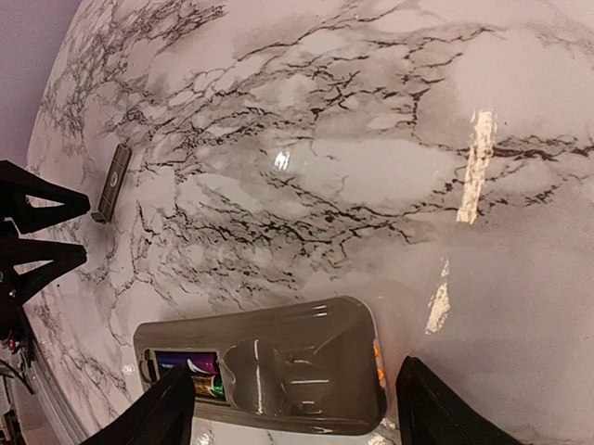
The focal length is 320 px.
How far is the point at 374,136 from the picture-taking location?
111mm

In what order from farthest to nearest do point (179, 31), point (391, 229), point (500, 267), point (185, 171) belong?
point (179, 31), point (185, 171), point (391, 229), point (500, 267)

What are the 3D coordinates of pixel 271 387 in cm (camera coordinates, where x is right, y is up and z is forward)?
(-0.6, -5.7, 9.9)

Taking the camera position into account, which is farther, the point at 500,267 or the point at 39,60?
the point at 39,60

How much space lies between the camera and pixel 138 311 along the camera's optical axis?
18.2cm

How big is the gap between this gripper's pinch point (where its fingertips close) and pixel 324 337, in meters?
0.02

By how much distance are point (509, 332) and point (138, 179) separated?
21.3 centimetres

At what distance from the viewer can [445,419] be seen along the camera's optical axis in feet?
0.20

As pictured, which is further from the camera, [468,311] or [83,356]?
[83,356]

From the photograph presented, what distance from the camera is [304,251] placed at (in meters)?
0.12

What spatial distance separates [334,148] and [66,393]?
1.269 feet

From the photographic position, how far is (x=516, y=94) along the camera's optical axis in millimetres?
84

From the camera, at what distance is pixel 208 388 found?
0.12m

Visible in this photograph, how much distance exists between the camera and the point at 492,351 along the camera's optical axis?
0.268 ft

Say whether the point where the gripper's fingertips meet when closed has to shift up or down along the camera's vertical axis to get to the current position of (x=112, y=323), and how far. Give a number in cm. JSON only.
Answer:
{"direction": "down", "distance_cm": 2.4}

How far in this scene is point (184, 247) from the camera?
161 mm

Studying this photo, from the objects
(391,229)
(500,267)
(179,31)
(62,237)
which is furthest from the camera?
(62,237)

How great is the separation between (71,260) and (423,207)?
0.20 m

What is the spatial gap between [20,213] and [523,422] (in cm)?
31.2

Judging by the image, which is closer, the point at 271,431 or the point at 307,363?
the point at 307,363

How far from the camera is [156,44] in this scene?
21.0 cm

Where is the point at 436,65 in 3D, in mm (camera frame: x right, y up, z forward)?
(54, 57, 100)

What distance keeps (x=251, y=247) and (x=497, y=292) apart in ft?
0.32

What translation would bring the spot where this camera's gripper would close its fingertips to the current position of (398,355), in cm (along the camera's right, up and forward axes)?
(3.5, 0.5, 0.5)

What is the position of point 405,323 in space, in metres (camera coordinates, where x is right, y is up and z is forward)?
(0.039, -0.035, 0.099)

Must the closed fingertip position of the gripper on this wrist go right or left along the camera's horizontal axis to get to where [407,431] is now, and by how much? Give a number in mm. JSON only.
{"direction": "right", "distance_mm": 36}

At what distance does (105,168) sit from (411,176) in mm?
230
